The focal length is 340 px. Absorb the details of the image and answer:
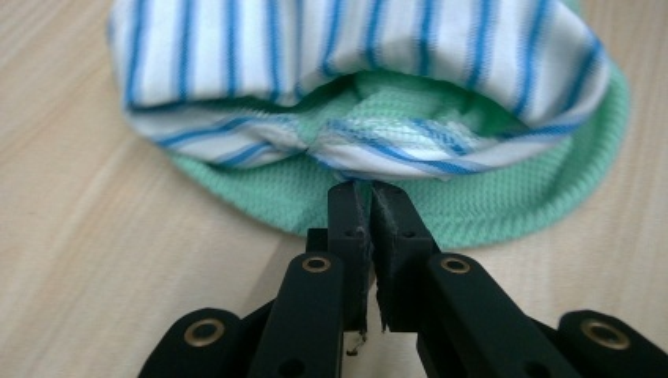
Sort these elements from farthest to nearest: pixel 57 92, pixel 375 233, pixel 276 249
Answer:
1. pixel 57 92
2. pixel 276 249
3. pixel 375 233

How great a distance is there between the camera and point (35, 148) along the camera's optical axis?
0.398ft

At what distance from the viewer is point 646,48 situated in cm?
14.8

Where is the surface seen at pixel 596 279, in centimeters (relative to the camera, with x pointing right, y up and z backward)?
(8.7, -3.0, -11.3)

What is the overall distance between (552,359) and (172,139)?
97 mm

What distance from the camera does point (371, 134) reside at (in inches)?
3.33

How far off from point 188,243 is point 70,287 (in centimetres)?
3.8

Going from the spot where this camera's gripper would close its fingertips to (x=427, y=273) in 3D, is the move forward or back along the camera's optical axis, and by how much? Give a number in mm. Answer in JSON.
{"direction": "back", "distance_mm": 46}

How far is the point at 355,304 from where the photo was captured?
0.243ft

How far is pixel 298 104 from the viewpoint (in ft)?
0.336

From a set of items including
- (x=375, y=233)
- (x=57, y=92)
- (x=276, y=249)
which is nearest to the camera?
(x=375, y=233)

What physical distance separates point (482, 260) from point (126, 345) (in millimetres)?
113

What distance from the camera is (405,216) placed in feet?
0.262

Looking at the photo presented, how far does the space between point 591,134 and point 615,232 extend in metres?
0.037

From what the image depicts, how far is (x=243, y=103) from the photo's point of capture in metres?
0.099

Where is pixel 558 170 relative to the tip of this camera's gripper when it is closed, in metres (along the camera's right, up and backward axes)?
(0.072, 0.014, -0.010)

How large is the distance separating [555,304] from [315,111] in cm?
9.8

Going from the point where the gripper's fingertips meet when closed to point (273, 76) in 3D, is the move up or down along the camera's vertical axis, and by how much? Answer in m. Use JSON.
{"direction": "up", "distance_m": 0.038}

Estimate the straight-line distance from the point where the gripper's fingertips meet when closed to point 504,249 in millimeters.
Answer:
50

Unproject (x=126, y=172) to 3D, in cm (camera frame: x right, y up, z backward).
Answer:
(-7.3, 0.6, -12.0)

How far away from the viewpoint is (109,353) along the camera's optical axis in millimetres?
100

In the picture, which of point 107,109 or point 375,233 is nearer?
point 375,233

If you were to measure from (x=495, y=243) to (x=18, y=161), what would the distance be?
0.552ft

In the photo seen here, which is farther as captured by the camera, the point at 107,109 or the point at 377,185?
the point at 107,109

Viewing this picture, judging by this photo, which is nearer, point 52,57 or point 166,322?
point 166,322

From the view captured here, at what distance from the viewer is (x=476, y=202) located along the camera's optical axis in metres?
0.108

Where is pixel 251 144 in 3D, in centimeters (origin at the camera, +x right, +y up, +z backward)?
(-2.3, 1.3, -9.6)
